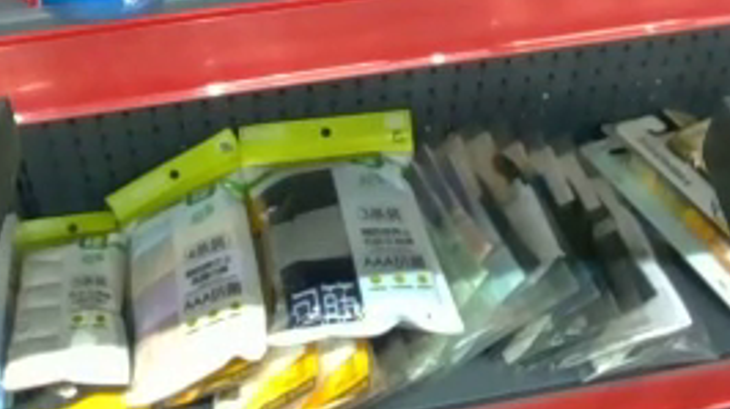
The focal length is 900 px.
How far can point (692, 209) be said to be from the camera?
33.85 inches

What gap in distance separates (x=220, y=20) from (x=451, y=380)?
1.394 feet

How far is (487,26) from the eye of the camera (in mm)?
426

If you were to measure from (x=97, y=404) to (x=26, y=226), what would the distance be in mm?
185

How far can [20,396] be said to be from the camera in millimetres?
706

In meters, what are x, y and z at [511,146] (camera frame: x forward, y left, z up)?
(0.871, -0.137, 0.056)

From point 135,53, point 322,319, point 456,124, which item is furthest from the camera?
point 456,124

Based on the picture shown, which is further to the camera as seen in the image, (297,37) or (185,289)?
(185,289)

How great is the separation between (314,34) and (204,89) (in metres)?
0.055

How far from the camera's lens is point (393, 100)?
0.849 meters

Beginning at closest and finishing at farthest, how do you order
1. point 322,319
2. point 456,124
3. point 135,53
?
point 135,53, point 322,319, point 456,124

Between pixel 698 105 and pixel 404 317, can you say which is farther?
pixel 698 105

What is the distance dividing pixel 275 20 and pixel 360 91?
448mm

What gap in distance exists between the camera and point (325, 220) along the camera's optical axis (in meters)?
0.723

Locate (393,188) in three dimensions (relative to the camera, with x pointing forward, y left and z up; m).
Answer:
(0.764, -0.023, 0.015)

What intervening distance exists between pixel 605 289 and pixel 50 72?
1.711ft

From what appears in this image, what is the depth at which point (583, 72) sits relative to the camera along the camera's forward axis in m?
0.897

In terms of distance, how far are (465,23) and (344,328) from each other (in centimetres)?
30.3

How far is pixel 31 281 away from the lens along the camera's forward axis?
0.742m

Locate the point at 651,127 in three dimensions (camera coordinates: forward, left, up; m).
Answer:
(0.940, -0.286, 0.079)

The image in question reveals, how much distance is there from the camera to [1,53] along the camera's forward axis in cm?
37.5

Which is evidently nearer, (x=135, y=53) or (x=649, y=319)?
(x=135, y=53)

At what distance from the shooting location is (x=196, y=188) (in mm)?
788
